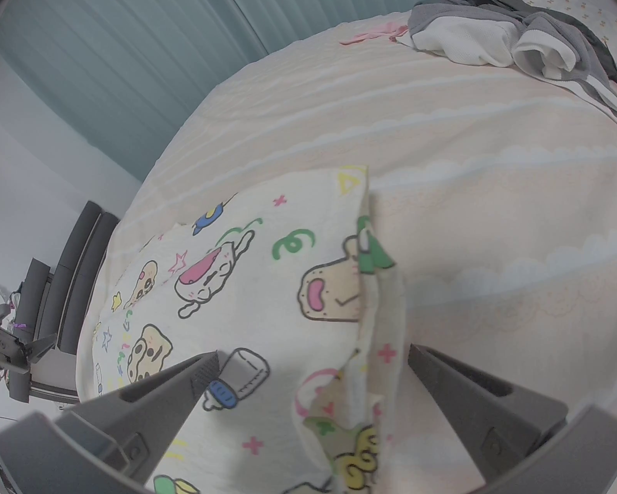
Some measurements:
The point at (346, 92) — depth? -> About 8.7 inches
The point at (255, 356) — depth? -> About 3.1 inches
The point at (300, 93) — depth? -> About 10.8 inches
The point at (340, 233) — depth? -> About 3.3 inches
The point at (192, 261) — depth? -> About 4.7 inches
